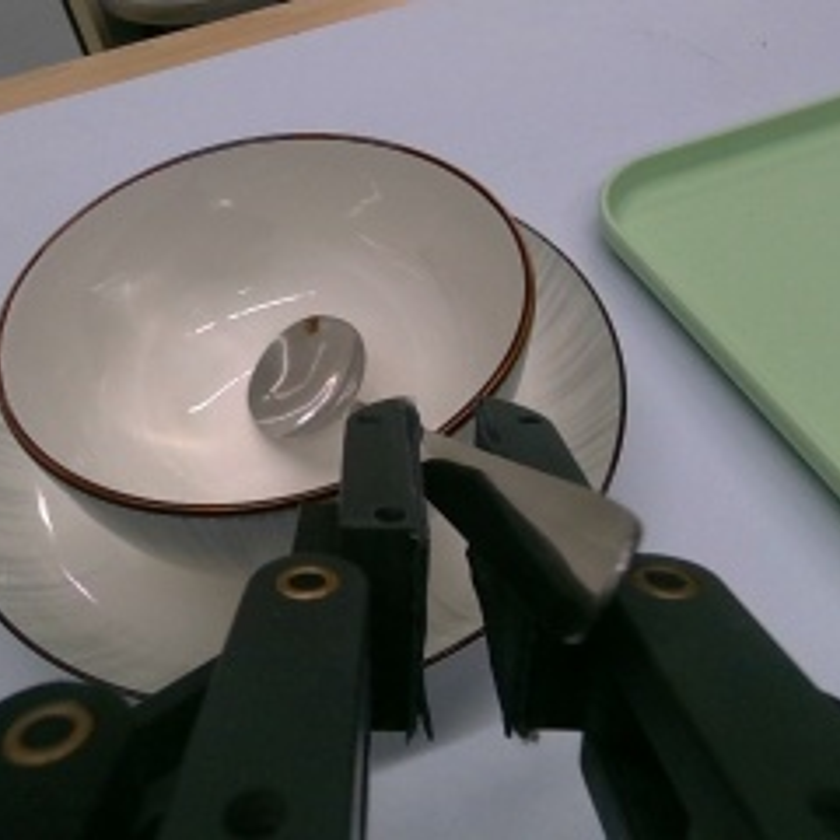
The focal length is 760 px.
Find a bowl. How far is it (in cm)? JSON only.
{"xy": [267, 232], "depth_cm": 20.4}
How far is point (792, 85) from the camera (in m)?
0.317
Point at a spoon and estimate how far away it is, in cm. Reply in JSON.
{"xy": [309, 365], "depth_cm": 20.3}
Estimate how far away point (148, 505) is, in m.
0.136
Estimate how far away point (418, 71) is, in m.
0.359
